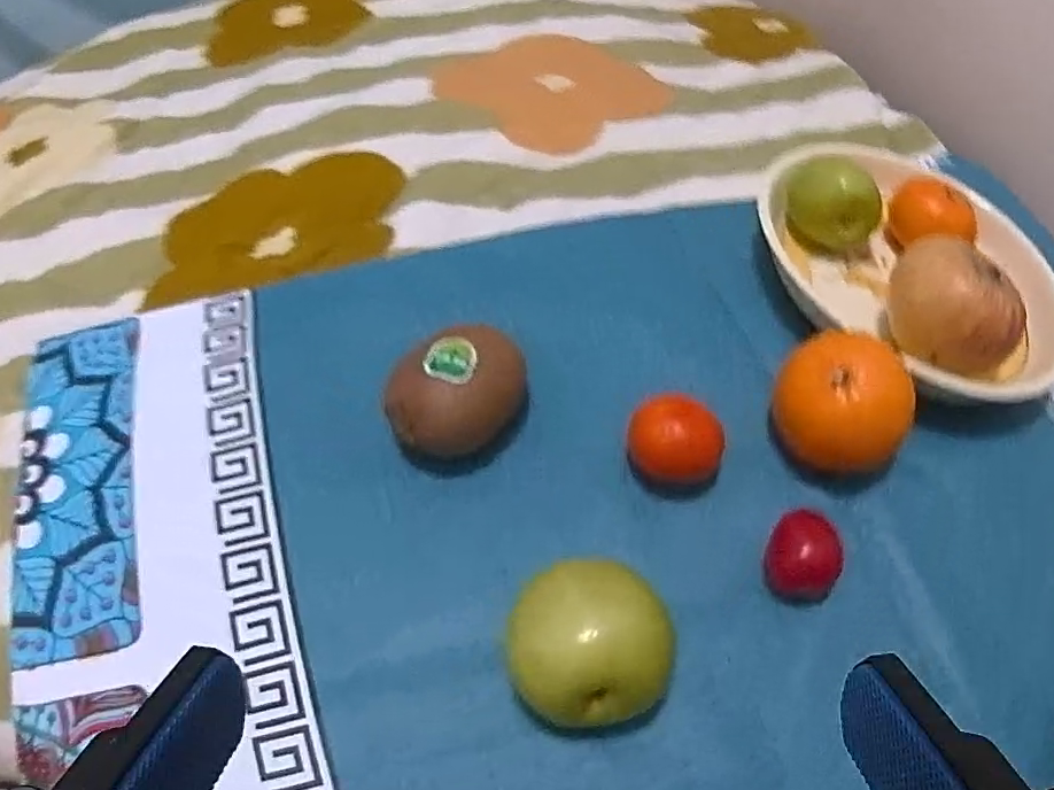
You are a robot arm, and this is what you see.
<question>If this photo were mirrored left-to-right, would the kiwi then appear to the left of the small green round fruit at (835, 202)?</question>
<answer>No</answer>
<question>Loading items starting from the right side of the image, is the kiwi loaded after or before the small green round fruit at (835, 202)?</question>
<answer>After</answer>
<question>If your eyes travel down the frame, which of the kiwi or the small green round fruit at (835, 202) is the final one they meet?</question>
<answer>The kiwi</answer>
